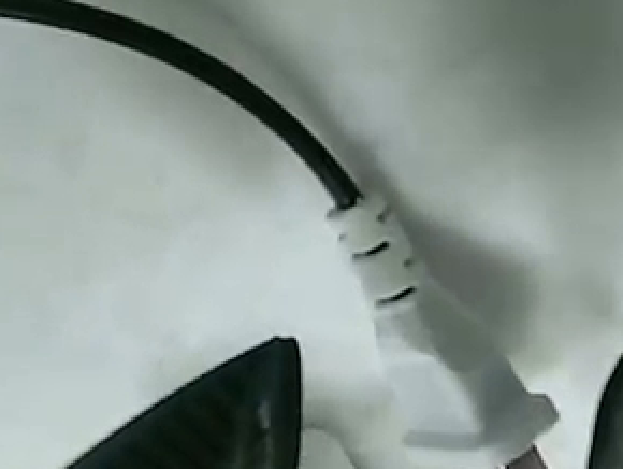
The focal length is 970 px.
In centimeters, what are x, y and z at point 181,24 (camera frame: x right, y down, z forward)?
(-1.6, -2.6, 12.0)

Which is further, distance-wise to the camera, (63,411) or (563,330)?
(63,411)

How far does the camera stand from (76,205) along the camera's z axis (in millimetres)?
142

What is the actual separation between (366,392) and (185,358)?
29 millimetres

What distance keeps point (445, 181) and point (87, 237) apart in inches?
2.17

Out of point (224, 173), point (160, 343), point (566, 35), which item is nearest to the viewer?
point (566, 35)

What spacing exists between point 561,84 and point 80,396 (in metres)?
0.099

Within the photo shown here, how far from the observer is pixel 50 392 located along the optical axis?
6.68 inches

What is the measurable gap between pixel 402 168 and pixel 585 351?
0.120ft

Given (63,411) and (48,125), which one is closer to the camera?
(48,125)

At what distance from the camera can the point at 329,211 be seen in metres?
0.127

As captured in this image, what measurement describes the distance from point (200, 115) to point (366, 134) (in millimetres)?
22

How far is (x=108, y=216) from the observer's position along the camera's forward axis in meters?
0.142

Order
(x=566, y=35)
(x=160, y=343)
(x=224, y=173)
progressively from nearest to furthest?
(x=566, y=35) < (x=224, y=173) < (x=160, y=343)

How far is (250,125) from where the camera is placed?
0.125m

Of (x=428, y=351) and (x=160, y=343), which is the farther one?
(x=160, y=343)

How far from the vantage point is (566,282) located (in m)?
0.127

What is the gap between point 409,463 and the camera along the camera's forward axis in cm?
15.4

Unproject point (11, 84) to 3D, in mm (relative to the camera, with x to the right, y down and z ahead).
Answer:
(-40, -20, 132)

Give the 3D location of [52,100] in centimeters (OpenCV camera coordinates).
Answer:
(-3.5, -1.8, 13.2)

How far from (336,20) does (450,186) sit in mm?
26

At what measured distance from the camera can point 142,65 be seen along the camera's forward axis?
4.88 inches

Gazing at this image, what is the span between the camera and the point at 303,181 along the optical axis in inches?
5.04
